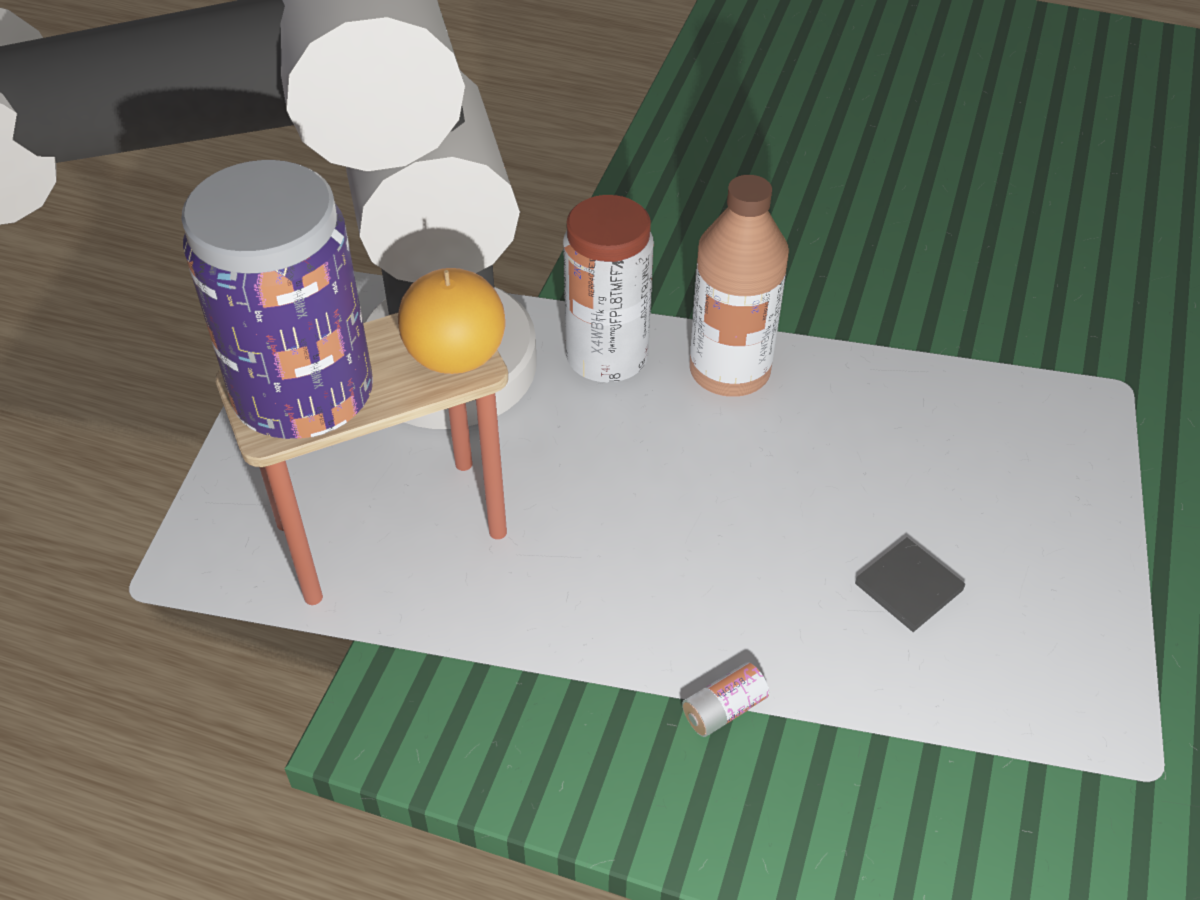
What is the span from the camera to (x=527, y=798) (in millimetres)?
808

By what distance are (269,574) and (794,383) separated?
42.3 centimetres

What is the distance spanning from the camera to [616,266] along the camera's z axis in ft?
3.085

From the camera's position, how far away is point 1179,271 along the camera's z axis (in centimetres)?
112.2

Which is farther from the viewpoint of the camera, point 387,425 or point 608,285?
point 608,285

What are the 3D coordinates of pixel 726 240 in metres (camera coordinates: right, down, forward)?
(0.089, -0.147, 0.928)

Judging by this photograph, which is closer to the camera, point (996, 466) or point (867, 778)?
point (867, 778)

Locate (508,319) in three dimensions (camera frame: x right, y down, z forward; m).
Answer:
(-0.071, -0.102, 1.031)

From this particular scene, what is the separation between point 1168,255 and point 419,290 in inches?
27.31

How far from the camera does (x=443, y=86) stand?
78.8 cm

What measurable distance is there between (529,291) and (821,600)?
127.8cm

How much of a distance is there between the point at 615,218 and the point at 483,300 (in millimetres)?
196

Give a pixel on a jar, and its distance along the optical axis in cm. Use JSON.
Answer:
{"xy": [279, 297], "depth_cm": 69.5}

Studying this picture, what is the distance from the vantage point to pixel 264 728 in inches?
62.92

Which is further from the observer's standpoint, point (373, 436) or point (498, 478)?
point (373, 436)

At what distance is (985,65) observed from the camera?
132.0 centimetres

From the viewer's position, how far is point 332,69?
761 mm

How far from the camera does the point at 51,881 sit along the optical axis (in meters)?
1.474
